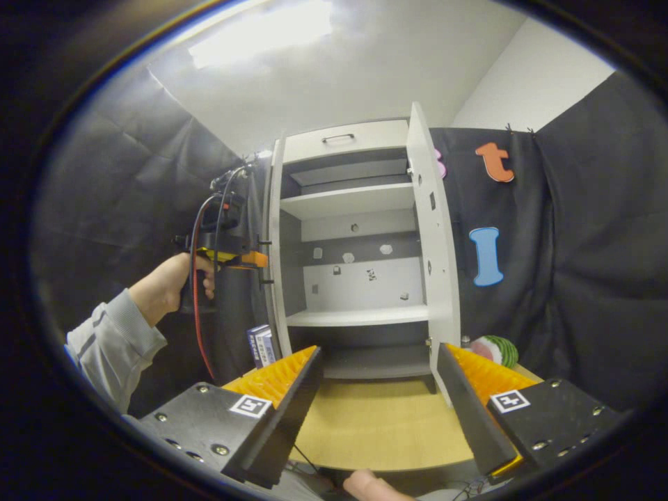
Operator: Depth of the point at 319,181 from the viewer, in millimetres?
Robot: 981 mm.
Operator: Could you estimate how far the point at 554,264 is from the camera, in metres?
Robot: That's 0.70 m.
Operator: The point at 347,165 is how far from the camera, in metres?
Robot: Around 0.83 m.
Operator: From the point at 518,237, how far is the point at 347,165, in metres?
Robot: Roughly 0.89 m in a straight line.
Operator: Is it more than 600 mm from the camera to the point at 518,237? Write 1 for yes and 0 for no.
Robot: 1
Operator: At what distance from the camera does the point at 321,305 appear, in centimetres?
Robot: The camera is 97 cm from the point at 321,305.
